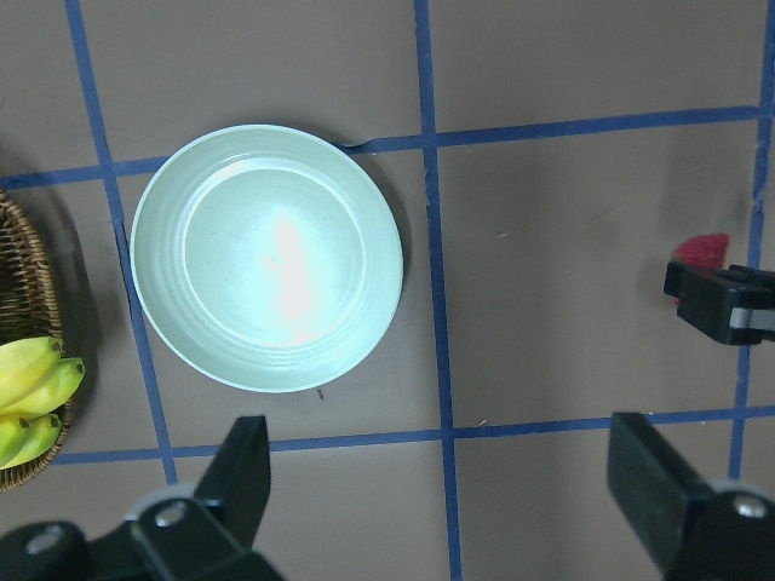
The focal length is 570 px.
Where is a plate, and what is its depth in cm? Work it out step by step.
Position in the image: (268, 263)
Edge pixels: (255, 125), (277, 391)
Span in the image = √((277 − 255)² + (391 − 125)²) = 267 px
Real span ≈ 19.7 cm
Distance from the camera = focal length × real span / span in the image = 570 × 19.7 / 267 = 42.1 cm
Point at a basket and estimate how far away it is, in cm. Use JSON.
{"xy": [28, 297], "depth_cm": 43.1}
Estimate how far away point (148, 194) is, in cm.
39.4
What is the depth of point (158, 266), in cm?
41.9
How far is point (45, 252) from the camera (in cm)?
43.3
